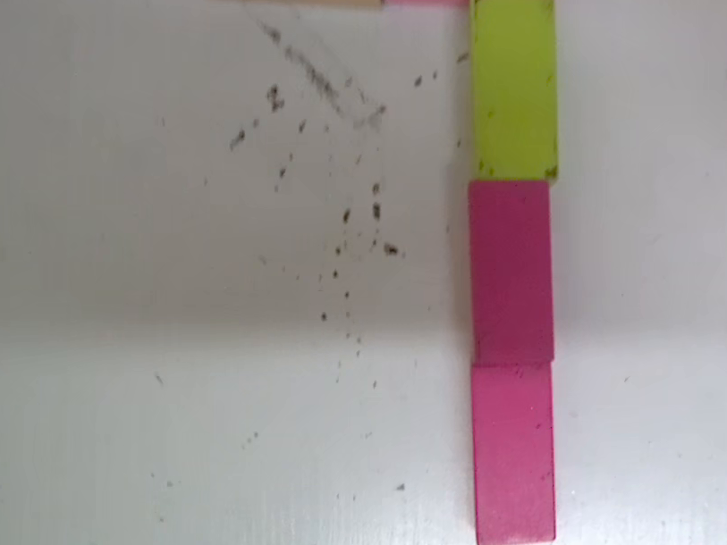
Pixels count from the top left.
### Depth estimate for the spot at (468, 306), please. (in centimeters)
I'd estimate 21.6 cm.

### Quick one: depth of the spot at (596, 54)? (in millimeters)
The spot at (596, 54) sits about 211 mm away.

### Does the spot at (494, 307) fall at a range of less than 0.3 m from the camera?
yes

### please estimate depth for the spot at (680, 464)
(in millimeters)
The depth is 201 mm.

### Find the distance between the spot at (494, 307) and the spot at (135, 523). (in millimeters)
About 140 mm.

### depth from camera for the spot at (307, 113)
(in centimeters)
Estimated at 22.7 cm.

